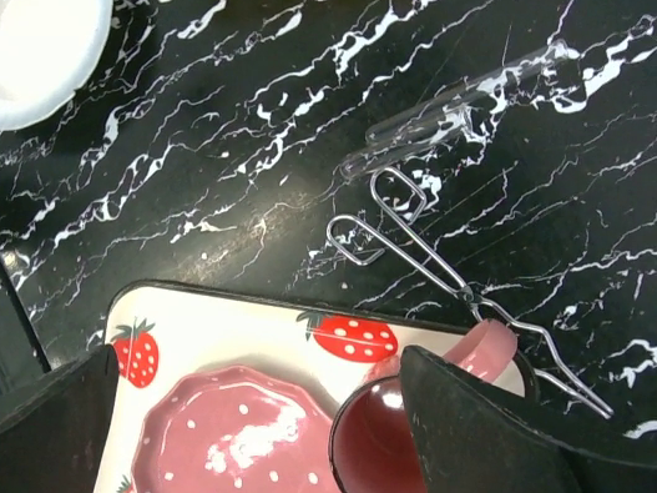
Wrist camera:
1. Along the approach direction, how far must the gripper still advance to reach the pink mug at (373, 451)?
A: 4.9 centimetres
B: 3.4 centimetres
C: 7.0 centimetres
D: 10.1 centimetres
B
2. Which side of the fingers is the strawberry tray at (171, 332) on, and how far over?
A: 7.9 centimetres to the right
B: 7.9 centimetres to the left
B
3. How far forward of the tool tip is the strawberry tray at (171, 332), along the tool axis?
A: 10.5 centimetres
B: 6.4 centimetres
C: 17.3 centimetres
D: 28.3 centimetres
C
4. Is the pink mug at (373, 451) on the gripper's right or left side?
A: right
B: left
A
